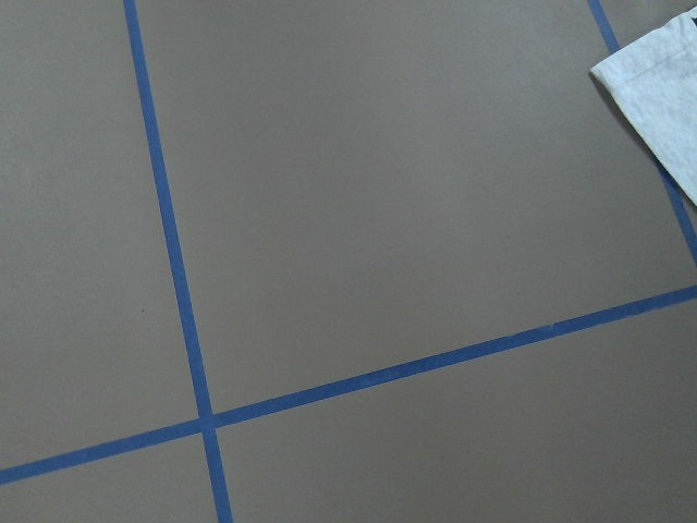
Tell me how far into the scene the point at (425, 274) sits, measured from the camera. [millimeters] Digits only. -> 399
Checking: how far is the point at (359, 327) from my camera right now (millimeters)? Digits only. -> 389
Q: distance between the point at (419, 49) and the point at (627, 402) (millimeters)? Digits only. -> 331
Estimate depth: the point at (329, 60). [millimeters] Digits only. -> 436
